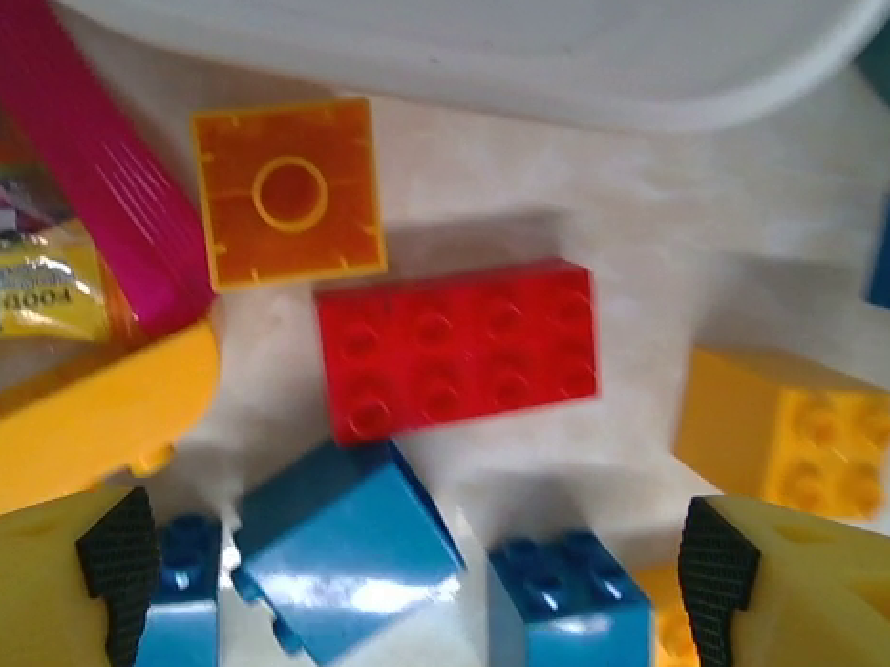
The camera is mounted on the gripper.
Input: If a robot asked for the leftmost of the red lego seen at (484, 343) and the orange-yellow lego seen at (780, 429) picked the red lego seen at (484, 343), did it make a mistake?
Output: no
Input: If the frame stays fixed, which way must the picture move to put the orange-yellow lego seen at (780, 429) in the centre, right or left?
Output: left
